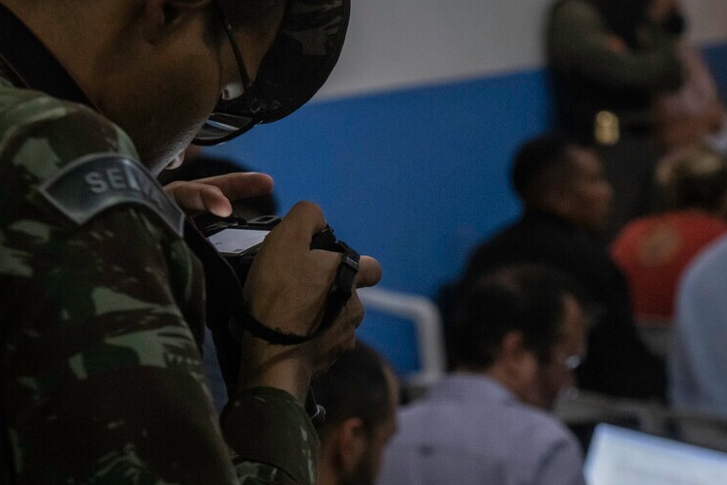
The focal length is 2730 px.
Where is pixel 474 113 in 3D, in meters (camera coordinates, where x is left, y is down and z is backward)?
(-0.42, -0.49, -10.37)

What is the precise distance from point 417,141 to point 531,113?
123 cm

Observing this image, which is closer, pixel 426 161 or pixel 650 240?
pixel 650 240

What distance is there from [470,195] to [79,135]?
8906 millimetres

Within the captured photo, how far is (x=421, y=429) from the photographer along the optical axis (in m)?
5.24

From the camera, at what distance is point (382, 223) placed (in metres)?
9.50

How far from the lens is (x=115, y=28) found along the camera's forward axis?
1.63m

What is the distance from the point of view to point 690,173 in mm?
8398

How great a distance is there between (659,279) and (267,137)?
1.28 metres

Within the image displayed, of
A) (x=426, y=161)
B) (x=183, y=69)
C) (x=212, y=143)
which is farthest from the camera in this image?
(x=426, y=161)

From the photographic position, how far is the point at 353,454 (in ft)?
13.9

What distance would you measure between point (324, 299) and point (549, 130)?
31.0ft

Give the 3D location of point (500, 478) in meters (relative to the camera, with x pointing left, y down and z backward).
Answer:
(-0.25, 0.43, -5.03)

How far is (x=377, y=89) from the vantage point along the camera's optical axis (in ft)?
30.9

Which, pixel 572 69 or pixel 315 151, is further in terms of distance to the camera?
pixel 572 69

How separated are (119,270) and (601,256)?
20.2 feet

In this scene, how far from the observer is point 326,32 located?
6.40 feet

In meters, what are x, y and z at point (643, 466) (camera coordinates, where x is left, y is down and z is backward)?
(-0.62, 0.49, -6.02)

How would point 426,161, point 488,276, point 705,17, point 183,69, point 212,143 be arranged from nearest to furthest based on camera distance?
1. point 183,69
2. point 212,143
3. point 488,276
4. point 426,161
5. point 705,17

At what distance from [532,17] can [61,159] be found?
9598 millimetres

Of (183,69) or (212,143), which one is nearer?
(183,69)

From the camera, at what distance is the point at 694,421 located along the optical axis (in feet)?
19.7

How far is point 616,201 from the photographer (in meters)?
10.7
